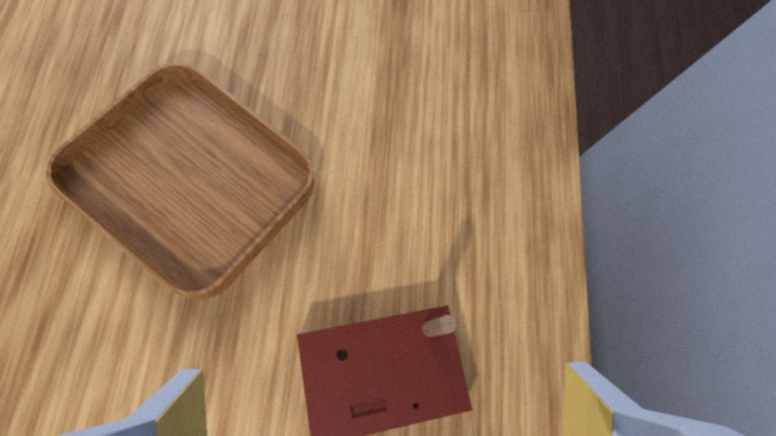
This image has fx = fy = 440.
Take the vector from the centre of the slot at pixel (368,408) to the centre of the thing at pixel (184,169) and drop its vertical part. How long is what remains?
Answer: 23.4 cm
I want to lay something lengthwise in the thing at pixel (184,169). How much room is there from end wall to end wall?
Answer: 16.5 cm
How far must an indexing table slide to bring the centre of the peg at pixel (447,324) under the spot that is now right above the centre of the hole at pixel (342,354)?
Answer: 6.9 cm
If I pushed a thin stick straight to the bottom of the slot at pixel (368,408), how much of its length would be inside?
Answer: 0.3 cm
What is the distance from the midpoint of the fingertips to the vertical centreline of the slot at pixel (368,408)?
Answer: 2.5 cm
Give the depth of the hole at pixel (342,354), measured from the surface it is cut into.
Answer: 0.6 cm
